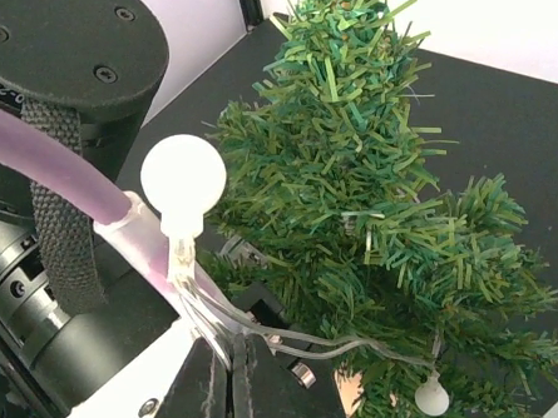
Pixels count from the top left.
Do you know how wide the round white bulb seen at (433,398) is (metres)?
0.015 m

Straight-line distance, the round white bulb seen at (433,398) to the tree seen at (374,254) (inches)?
3.0 in

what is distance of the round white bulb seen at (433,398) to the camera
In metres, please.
0.239 m

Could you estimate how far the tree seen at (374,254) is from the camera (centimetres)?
23.8 cm

